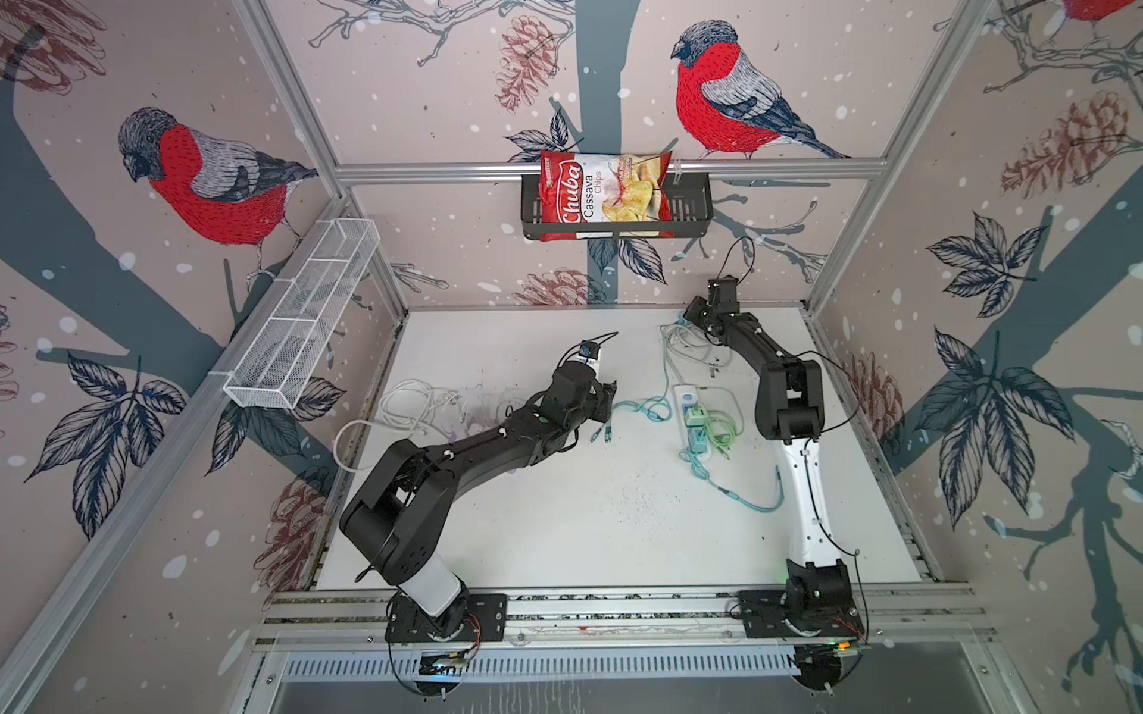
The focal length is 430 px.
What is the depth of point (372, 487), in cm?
47.2
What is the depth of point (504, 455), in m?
0.577
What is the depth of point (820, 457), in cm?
69.8
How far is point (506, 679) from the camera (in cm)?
68.7
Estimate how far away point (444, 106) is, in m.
0.889
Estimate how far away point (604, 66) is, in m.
0.850
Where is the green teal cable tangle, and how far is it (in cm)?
(659, 403), 103.6 cm
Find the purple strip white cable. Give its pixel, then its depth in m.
(428, 410), 1.018 m
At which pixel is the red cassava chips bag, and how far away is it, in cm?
(574, 187), 90.5 cm
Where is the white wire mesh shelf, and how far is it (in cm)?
(305, 308), 81.4 cm
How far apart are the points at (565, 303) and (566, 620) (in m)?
0.805
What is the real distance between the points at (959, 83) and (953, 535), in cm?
84.3
